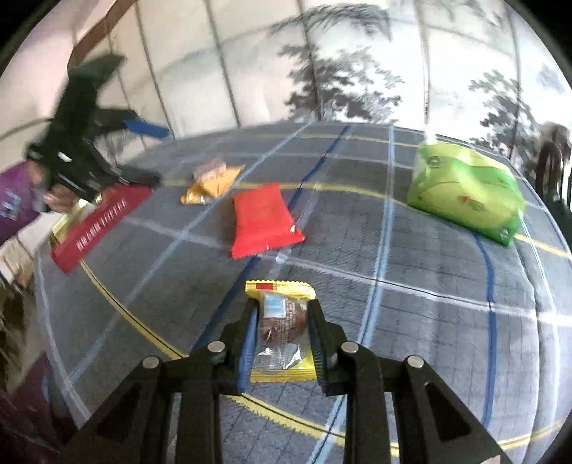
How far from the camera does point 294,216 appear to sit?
0.219m

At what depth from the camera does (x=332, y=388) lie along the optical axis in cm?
6.3

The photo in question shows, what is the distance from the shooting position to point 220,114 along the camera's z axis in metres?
1.069

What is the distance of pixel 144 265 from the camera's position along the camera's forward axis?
0.207 meters

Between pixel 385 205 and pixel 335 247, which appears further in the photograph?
pixel 385 205

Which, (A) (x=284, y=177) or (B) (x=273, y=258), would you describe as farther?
(A) (x=284, y=177)

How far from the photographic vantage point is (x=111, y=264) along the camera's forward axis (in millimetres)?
221

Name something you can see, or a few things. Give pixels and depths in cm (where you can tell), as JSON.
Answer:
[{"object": "purple sleeve", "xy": [14, 203]}, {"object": "yellow snack packet", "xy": [281, 321], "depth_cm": 10.6}]

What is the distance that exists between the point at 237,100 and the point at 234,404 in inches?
49.96

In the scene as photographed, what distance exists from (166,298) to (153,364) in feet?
0.402

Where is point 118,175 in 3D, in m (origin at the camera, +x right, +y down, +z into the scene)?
(-0.136, -0.059, 0.138)

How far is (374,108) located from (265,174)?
2.673 ft

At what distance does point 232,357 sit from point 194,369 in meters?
0.015

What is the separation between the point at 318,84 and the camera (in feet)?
2.514

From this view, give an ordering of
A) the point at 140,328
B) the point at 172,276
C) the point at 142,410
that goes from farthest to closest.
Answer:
the point at 172,276, the point at 140,328, the point at 142,410

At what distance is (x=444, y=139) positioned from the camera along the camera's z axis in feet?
1.167

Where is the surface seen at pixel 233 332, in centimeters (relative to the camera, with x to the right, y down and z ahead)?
(-2.0, 3.6, 8.5)

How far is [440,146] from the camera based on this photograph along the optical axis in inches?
6.66
